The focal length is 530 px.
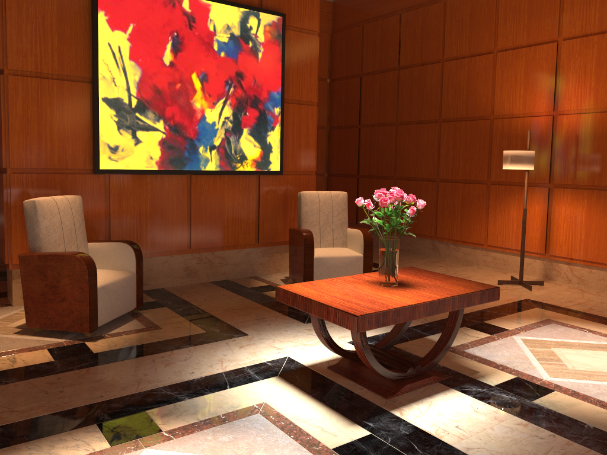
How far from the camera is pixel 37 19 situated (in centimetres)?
434

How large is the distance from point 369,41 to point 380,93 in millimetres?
868

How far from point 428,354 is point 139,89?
342 centimetres

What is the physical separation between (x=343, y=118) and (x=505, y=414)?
6527mm

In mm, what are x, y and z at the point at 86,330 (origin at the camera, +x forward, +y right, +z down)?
(3664, -1515, 868)

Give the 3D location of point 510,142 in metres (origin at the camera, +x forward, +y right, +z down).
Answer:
(6.25, 2.47, -0.76)

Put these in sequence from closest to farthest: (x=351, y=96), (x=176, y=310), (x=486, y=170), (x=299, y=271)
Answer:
(x=176, y=310) < (x=299, y=271) < (x=486, y=170) < (x=351, y=96)

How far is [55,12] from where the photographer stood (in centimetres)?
442

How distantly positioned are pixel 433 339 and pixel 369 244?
1.61 metres

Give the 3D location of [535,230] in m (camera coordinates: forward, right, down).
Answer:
(6.03, 2.67, 0.28)

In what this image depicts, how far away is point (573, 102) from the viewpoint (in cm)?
564

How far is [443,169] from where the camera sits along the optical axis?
7074 millimetres

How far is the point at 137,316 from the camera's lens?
13.9 ft

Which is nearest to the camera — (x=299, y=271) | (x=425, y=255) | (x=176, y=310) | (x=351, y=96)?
(x=176, y=310)

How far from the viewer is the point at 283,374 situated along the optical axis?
313 centimetres

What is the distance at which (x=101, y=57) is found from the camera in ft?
15.1

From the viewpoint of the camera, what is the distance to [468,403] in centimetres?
280

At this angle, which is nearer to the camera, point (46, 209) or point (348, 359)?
point (348, 359)

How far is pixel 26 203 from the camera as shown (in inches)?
150

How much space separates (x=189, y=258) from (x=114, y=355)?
2.00 meters

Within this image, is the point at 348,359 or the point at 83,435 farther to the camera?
the point at 348,359

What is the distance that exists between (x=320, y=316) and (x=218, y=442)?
30.8 inches

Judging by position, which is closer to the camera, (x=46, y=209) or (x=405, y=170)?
(x=46, y=209)
